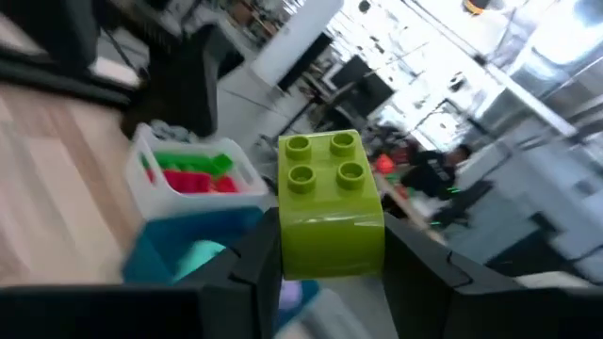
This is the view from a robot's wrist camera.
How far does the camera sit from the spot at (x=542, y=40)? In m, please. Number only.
3.18
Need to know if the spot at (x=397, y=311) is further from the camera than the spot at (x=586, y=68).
nope
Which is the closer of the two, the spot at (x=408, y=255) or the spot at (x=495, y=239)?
spot at (x=408, y=255)
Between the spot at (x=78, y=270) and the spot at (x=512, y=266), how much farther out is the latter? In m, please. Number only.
3.37
